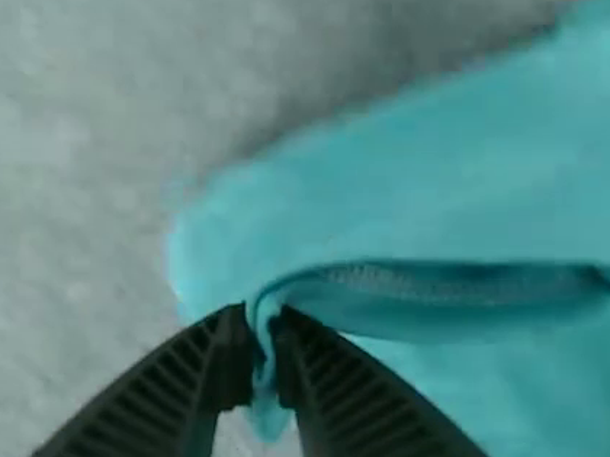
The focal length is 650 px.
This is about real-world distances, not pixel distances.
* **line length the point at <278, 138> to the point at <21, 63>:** 149 millimetres
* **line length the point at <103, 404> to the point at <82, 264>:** 237 millimetres
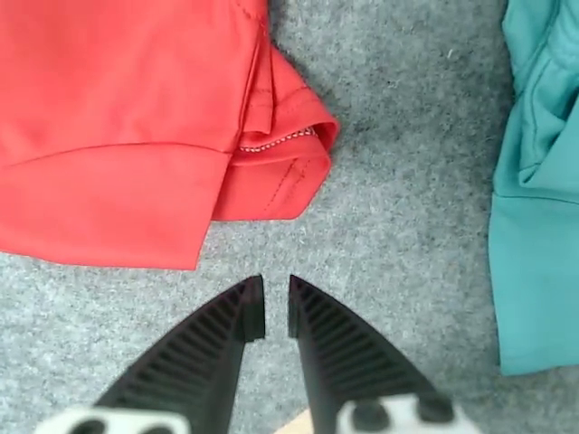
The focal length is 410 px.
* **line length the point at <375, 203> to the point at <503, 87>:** 77 millimetres
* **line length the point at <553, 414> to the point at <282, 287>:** 172 millimetres
